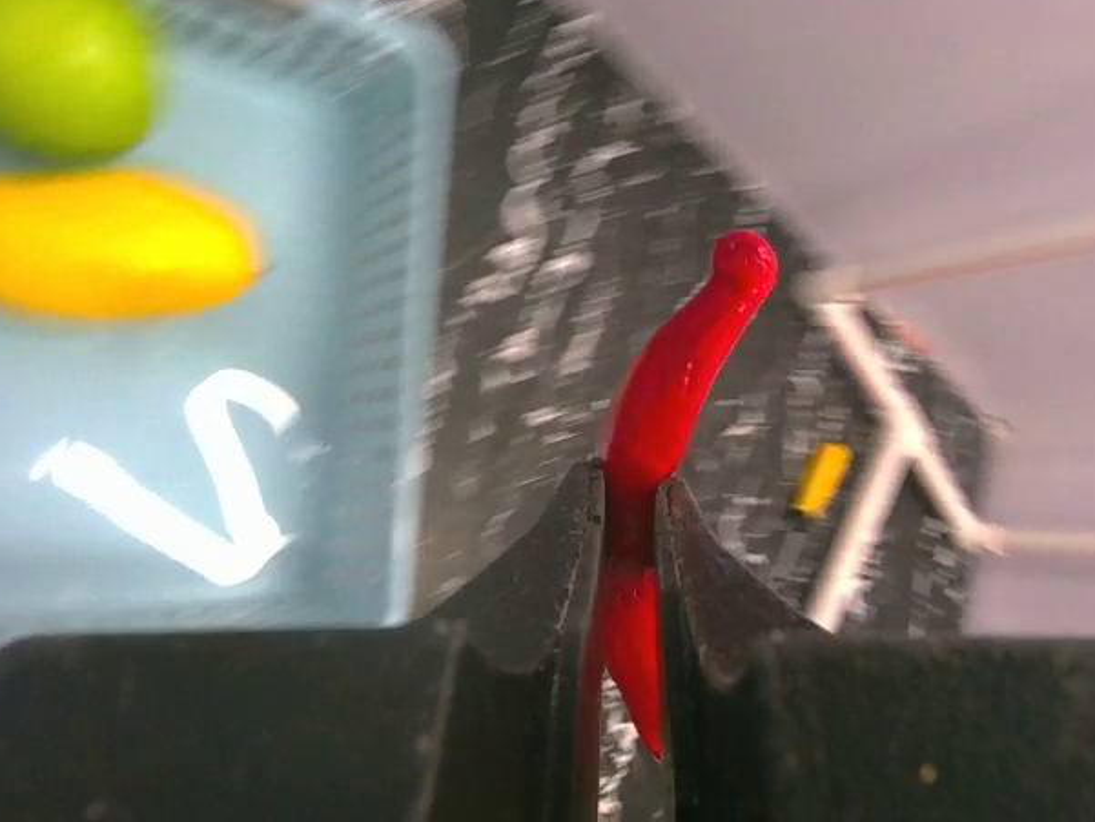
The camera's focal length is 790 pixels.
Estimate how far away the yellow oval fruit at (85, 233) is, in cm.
30.8
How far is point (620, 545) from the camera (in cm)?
12.8
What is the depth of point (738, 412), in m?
0.636
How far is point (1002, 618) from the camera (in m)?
0.945
